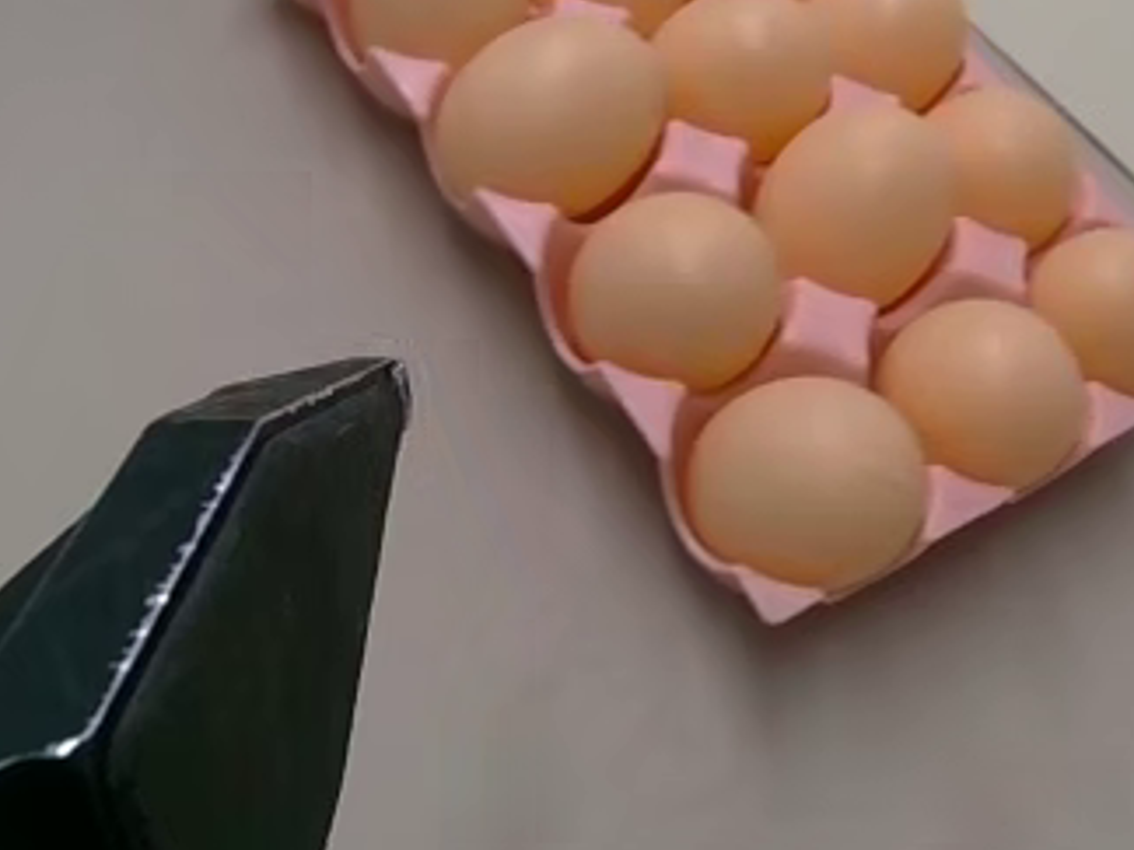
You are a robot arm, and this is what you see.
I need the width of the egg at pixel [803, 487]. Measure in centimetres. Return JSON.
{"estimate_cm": 4.2}
